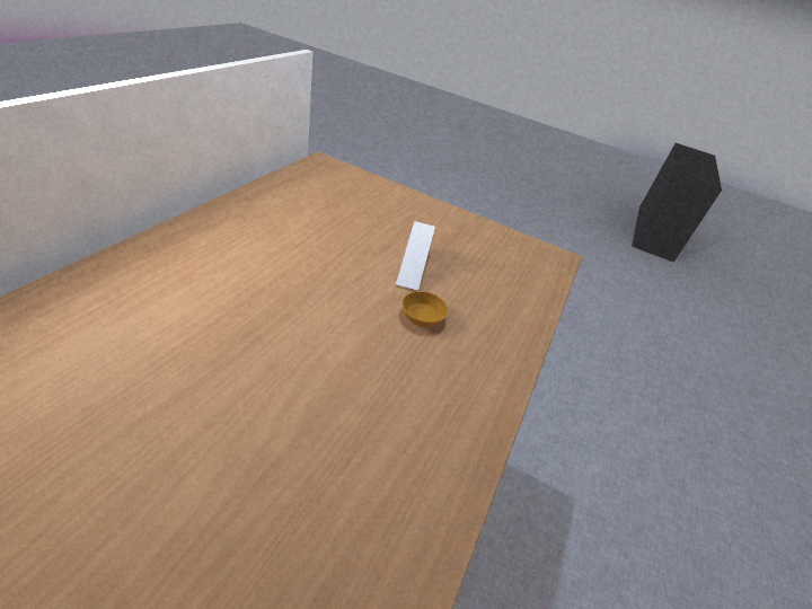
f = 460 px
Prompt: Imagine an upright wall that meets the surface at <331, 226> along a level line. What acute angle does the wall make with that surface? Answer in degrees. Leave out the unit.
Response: 90

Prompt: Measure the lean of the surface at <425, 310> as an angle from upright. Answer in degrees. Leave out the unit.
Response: 88

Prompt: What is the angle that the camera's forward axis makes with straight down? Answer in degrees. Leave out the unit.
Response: 51

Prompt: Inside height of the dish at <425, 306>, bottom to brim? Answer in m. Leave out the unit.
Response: 0.02

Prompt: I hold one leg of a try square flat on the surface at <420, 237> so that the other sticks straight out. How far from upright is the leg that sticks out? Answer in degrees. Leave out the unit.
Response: 27

